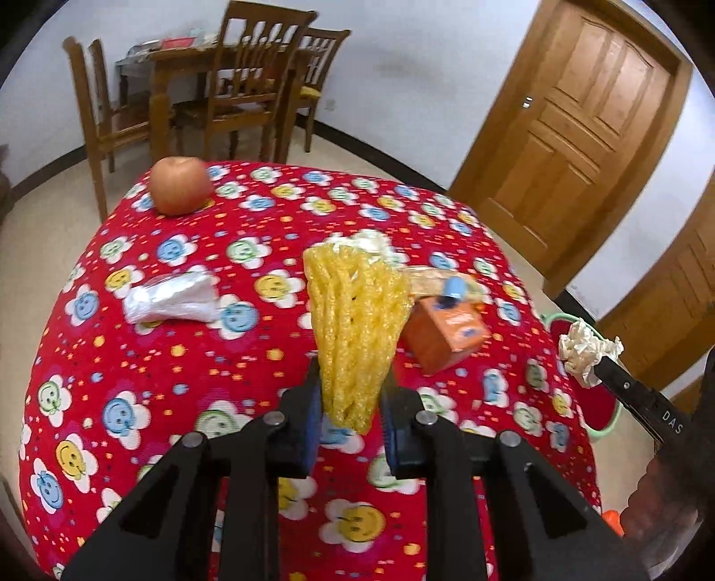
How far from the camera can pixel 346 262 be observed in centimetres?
10.8

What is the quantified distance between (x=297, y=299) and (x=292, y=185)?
0.19 metres

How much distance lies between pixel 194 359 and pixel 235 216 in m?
0.17

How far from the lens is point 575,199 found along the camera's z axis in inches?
48.32

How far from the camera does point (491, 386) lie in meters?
0.22

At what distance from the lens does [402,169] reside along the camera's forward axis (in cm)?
171.7

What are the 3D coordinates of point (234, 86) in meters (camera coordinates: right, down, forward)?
(-0.474, -0.825, 0.774)

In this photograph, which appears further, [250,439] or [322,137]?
[322,137]

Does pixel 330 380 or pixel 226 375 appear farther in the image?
pixel 226 375

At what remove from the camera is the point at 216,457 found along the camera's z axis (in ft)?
0.20

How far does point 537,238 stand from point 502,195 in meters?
0.38

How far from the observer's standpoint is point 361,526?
123 millimetres

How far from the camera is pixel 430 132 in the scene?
147.2 centimetres

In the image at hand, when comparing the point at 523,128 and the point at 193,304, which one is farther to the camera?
the point at 523,128

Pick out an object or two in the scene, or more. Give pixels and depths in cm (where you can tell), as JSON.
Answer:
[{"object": "red flowered tablecloth", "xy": [179, 380], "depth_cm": 15.2}, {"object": "yellow foam net sleeve", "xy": [358, 322]}, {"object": "clear plastic bag", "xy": [172, 297]}, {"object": "apple", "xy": [181, 186], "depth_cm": 22.5}, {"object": "orange carton", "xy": [447, 335], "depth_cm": 18.3}]

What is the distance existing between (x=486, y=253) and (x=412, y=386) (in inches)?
10.21

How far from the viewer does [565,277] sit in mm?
1330

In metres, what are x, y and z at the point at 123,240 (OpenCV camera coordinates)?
(-0.237, -0.057, 0.204)
